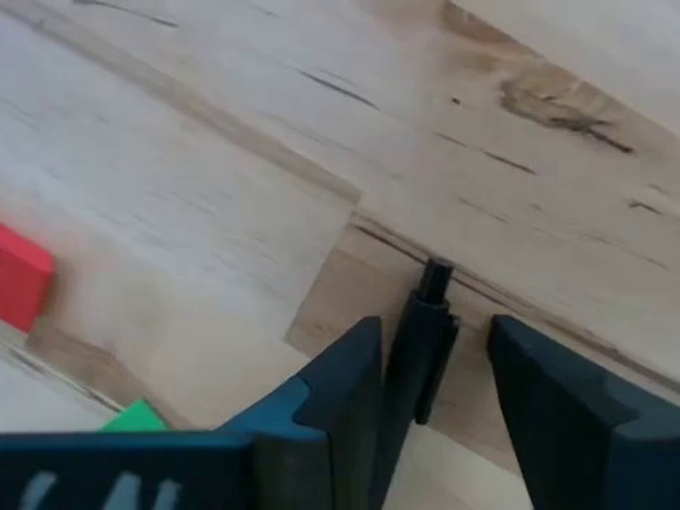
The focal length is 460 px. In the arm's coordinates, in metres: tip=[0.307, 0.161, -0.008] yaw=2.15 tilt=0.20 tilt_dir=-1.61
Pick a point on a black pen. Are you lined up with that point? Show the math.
Black pen: pixel (425, 340)
Going straight down, the gripper lands at: (444, 334)
Offset right in the image ≈ -0.004 m
Offset up in the image ≈ -0.001 m
Image right, in the arm's axes = (cos(yaw), sin(yaw)) = (cos(2.15), sin(2.15)) = (-0.547, 0.837)
Image up, in the arm's axes = (-sin(yaw), cos(yaw)) = (-0.837, -0.547)
Move = offset right × image right + offset up × image up = -0.004 × (-0.547, 0.837) + (-0.001) × (-0.837, -0.547) = (0.003, -0.003) m
New position = tip + move = (0.307, 0.161) + (0.003, -0.003) = (0.310, 0.158) m
Distance to move = √(0.003² + (-0.003)²) = 0.004 m
Lined up (within 0.02 m)? 0.004 < 0.02, so yes
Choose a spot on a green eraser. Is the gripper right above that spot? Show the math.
Green eraser: pixel (136, 417)
Going straight down, the gripper lands at: (444, 334)
Offset right in the image ≈ -0.083 m
Offset up in the image ≈ -0.028 m
Image right, in the arm's axes = (cos(yaw), sin(yaw)) = (cos(2.15), sin(2.15)) = (-0.547, 0.837)
Image up, in the arm's axes = (-sin(yaw), cos(yaw)) = (-0.837, -0.547)
Move = offset right × image right + offset up × image up = -0.083 × (-0.547, 0.837) + (-0.028) × (-0.837, -0.547) = (0.069, -0.054) m
New position = tip + move = (0.307, 0.161) + (0.069, -0.054) = (0.376, 0.107) m
Distance to move = √(0.069² + (-0.054)²) = 0.088 m
Lined up (within 0.02 m)? 0.088 ≥ 0.02, so no
